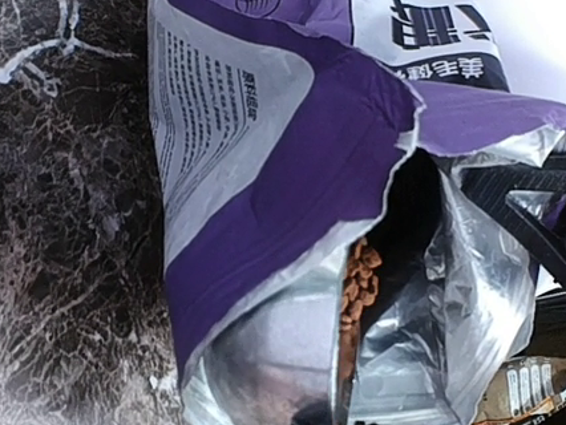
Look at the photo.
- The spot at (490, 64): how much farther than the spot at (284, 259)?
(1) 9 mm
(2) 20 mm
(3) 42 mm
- (3)
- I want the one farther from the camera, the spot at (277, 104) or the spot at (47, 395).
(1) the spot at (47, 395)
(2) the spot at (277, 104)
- (1)
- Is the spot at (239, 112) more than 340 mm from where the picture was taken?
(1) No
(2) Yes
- (1)
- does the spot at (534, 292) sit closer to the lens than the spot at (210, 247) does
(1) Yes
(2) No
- (2)
